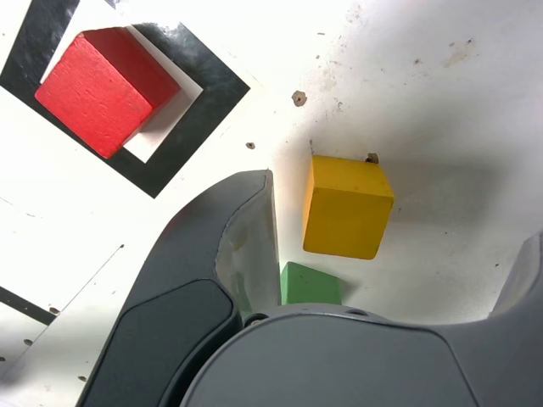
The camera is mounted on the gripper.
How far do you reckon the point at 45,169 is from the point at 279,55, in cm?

Close to 16.6 cm.

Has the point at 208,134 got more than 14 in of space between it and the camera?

no

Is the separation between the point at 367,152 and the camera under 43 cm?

yes

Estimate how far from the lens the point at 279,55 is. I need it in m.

Looks like 0.167 m.

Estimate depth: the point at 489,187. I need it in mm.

195 mm from the camera.

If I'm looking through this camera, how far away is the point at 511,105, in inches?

Its depth is about 6.7 in.

